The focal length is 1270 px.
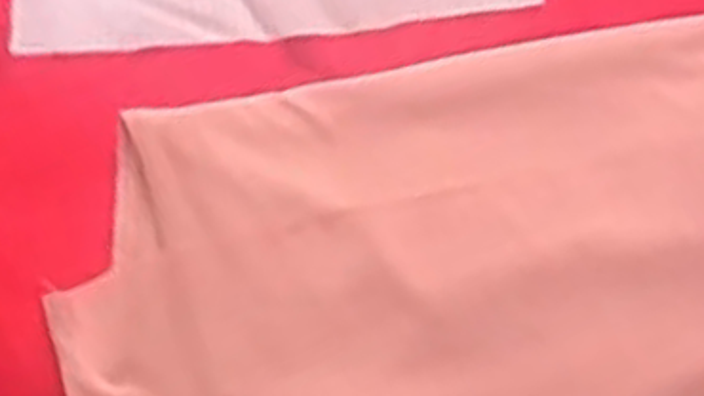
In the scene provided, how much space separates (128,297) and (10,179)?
0.092 m

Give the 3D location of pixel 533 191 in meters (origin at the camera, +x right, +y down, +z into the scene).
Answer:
(0.093, -0.003, 0.648)

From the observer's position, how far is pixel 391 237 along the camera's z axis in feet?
2.071

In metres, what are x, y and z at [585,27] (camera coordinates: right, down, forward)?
(0.130, -0.095, 0.705)

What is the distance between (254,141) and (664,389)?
0.780ft

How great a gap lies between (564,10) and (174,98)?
0.222 metres

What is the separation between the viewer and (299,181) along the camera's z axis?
0.640m

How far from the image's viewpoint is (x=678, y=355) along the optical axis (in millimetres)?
611

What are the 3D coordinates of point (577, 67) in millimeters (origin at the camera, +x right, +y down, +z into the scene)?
(122, -71, 686)

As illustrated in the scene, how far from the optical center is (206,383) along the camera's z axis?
1.973ft

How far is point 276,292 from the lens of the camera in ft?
2.017

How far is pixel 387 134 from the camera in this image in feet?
2.169

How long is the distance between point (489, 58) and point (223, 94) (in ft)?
0.481

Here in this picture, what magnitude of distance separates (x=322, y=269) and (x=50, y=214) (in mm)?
140

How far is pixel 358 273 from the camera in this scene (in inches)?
24.46

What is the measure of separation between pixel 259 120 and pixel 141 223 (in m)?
0.082

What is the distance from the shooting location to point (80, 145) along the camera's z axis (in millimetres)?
659

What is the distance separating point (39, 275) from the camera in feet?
2.026

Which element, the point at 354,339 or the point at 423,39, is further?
the point at 423,39
